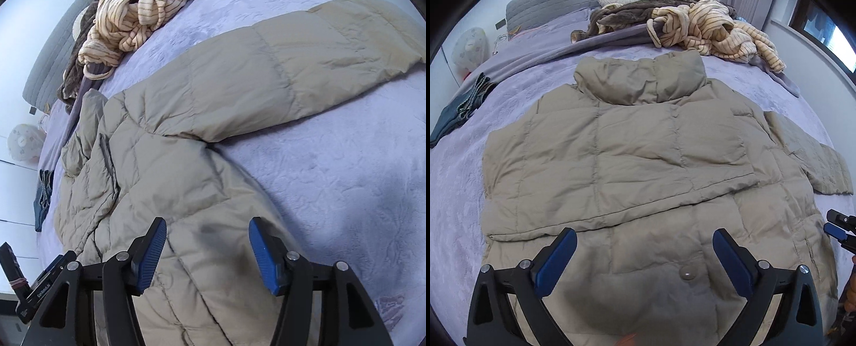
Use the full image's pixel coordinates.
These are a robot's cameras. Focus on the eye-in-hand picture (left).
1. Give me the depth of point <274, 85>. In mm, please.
141mm.
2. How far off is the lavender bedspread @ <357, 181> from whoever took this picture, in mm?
Its depth is about 111mm.
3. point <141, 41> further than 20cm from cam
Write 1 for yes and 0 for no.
1
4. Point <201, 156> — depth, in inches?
6.3in, roughly.
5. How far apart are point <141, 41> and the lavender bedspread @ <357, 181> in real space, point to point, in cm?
Somewhere around 59.6cm.
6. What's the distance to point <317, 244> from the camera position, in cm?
That's 11.7cm.
